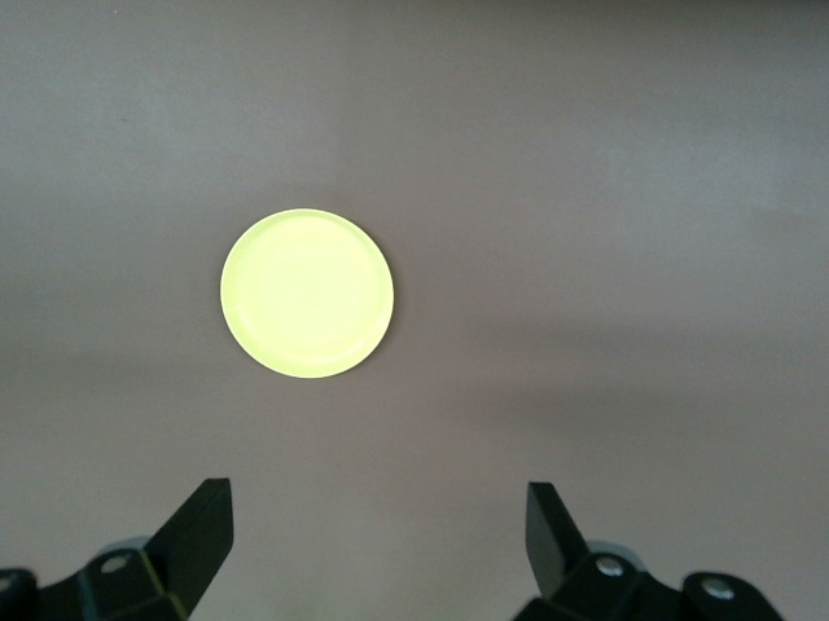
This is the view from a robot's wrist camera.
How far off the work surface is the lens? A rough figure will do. 0.55 m
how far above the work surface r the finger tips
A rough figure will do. 0.41 m
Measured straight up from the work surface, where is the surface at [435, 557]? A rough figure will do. 0.00 m
